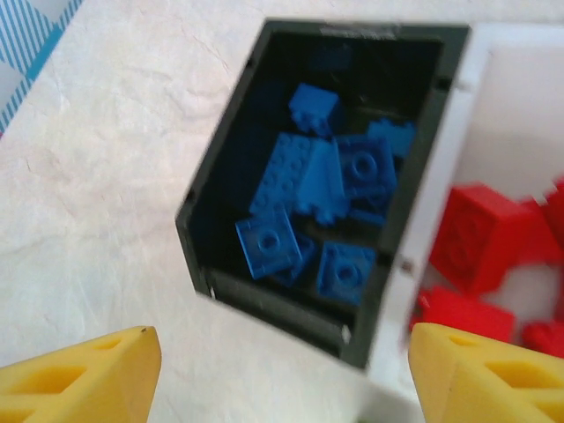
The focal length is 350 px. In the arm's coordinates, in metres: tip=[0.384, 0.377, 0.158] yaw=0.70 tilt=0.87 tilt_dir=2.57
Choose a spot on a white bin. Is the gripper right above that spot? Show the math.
White bin: pixel (521, 79)
Spot straight below the gripper: (343, 341)
Gap right in the picture ≈ 0.114 m
Gap up in the picture ≈ 0.145 m
Picture right, in the arm's axes = (cos(yaw), sin(yaw)) = (cos(0.70), sin(0.70)) = (0.765, 0.644)
Picture up, in the arm's axes = (-sin(yaw), cos(yaw)) = (-0.644, 0.765)
Move = gap right × picture right + gap up × picture up = 0.114 × (0.765, 0.644) + 0.145 × (-0.644, 0.765) = (-0.006, 0.184) m
Target = tip + move = (0.384, 0.377) + (-0.006, 0.184) = (0.378, 0.561) m
Distance to move = √((-0.006)² + 0.184²) = 0.184 m
Lined up (within 0.02 m)? 0.184 ≥ 0.02, so no
